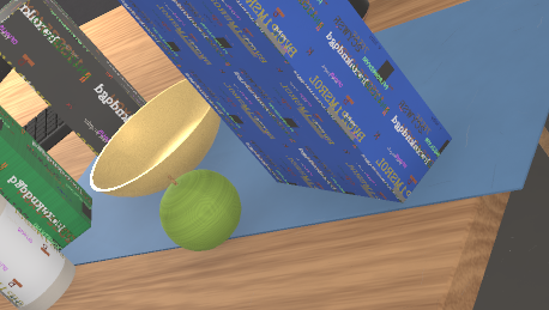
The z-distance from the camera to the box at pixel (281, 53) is 60.0 cm.
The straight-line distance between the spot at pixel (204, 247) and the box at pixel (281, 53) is 21.7 cm.
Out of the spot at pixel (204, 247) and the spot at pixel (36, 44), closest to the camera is the spot at pixel (204, 247).
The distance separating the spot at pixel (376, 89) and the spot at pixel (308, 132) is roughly 6.0 cm.
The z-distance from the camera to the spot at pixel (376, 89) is 64.1 cm.
